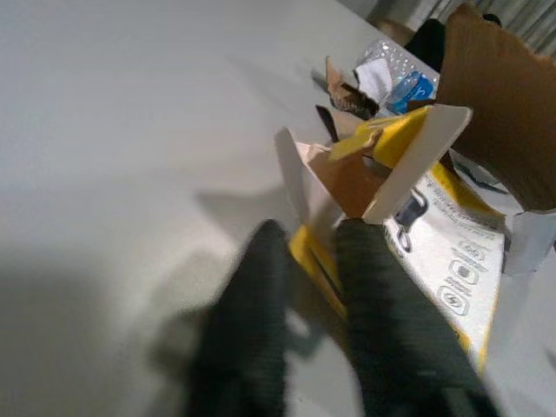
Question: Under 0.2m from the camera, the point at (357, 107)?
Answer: no

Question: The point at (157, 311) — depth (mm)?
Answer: 110mm

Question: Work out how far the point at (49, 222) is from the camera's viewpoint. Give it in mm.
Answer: 114mm

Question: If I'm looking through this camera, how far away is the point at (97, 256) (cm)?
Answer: 11.3cm

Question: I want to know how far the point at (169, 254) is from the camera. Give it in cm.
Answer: 12.7cm

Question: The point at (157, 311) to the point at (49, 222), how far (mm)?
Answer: 46mm

